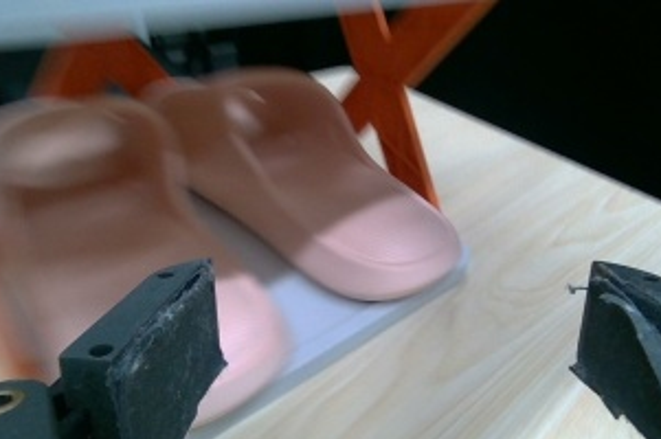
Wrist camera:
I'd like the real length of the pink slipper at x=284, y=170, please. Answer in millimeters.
178

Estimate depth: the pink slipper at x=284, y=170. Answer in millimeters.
299

